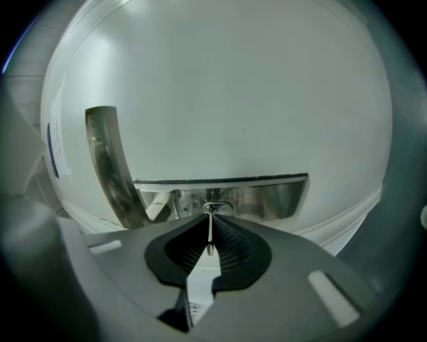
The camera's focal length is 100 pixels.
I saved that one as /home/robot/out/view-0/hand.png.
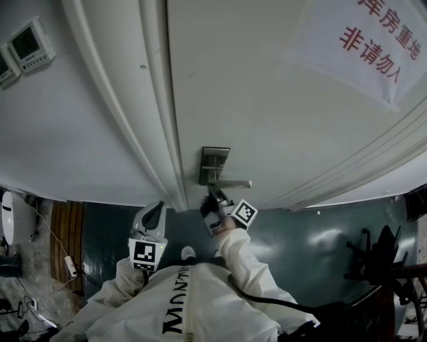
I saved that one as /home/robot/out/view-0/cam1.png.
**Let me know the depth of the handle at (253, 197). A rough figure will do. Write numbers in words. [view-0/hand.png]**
Twelve centimetres.

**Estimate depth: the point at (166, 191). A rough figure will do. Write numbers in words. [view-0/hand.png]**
Twelve centimetres.

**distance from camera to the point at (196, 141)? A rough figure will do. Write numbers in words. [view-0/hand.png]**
Ten centimetres.

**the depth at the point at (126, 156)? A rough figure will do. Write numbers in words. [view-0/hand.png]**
Eleven centimetres.

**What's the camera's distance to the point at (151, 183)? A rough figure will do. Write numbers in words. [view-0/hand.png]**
Twelve centimetres.

